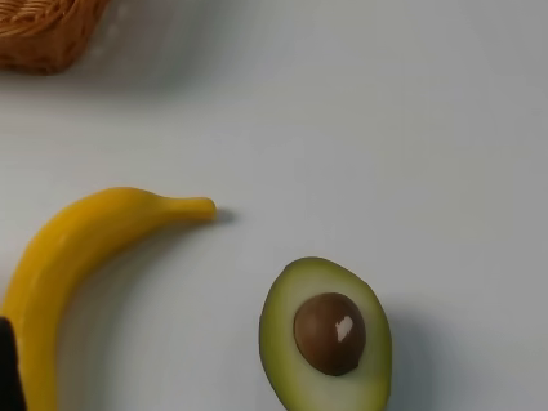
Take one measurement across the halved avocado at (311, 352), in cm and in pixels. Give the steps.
True size ≈ 6.2 cm
Opposite edges: (259, 352), (391, 352)
Apparent size = 391 - 259 = 132 px
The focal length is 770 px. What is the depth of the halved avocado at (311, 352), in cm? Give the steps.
Depth = focal length * true size / apparent size = 770 * 6.2 / 132 = 36.2 cm
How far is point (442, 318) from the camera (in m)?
0.409
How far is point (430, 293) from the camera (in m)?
0.419
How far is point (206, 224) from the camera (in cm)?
45.0
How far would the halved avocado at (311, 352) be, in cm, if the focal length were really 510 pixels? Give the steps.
Depth = focal length * true size / apparent size = 510 * 6.2 / 132 = 24.0 cm
